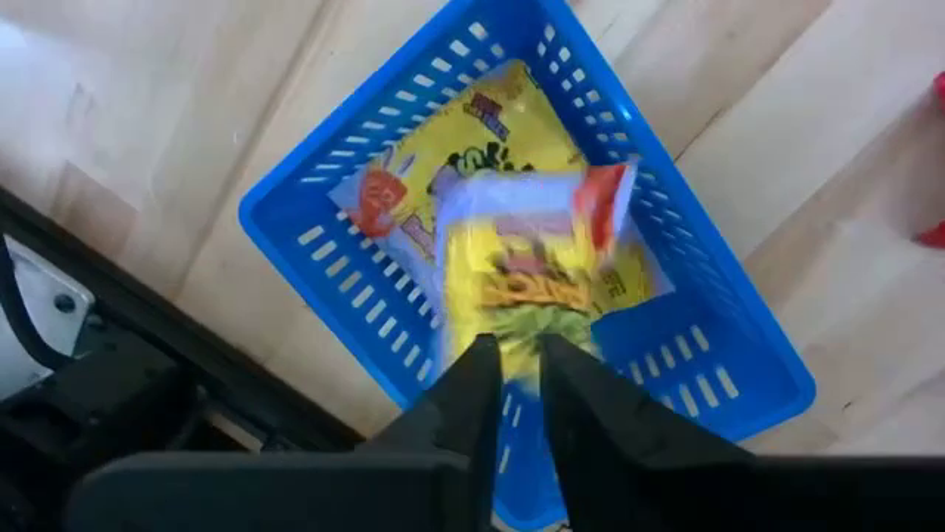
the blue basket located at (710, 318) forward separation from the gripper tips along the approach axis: 2.8 in.
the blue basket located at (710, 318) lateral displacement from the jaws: 3.1 in right.
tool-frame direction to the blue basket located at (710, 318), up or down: Down.
